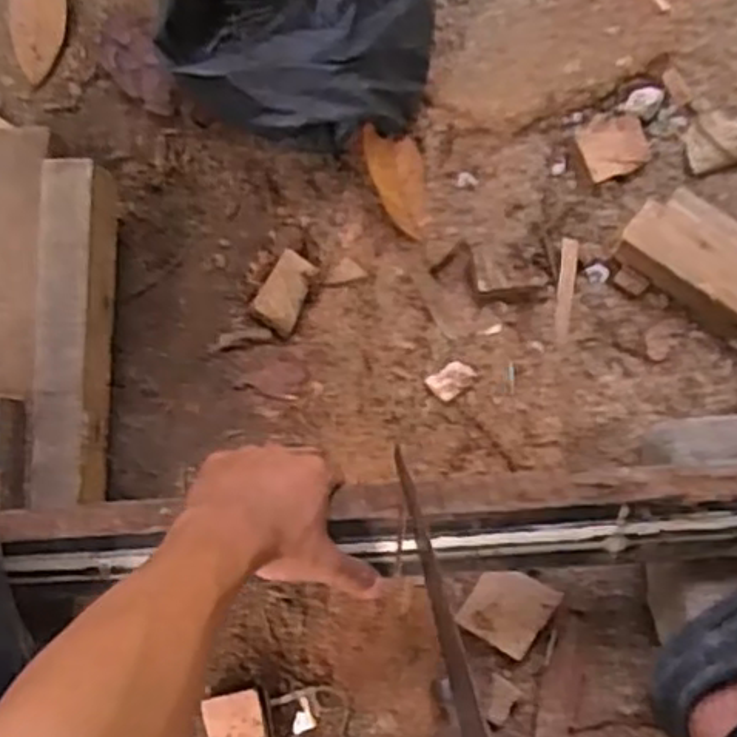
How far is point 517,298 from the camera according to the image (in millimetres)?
760

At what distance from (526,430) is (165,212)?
32.8 cm

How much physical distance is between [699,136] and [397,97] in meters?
0.240

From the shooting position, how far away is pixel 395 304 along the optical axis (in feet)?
2.457

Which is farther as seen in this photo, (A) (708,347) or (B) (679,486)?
(A) (708,347)

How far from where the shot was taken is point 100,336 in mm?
657

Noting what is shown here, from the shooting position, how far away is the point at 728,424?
66.7 centimetres

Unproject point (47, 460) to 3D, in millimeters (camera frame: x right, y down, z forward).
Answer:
(-223, 63, 606)

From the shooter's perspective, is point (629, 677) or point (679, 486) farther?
point (629, 677)

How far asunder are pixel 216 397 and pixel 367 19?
0.297m

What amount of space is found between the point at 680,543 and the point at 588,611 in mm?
118

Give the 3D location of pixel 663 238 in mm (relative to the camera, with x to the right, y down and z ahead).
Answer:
(210, -89, 729)

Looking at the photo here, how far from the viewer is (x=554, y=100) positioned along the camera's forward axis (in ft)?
2.568

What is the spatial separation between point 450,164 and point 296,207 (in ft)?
0.416

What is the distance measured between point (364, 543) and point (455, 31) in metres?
0.428

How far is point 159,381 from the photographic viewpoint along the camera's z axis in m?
0.706

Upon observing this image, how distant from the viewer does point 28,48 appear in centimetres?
73.8

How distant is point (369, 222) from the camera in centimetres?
76.2

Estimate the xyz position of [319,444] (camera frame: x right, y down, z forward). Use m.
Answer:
(-0.039, 0.061, 0.710)

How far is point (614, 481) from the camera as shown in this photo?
609 mm
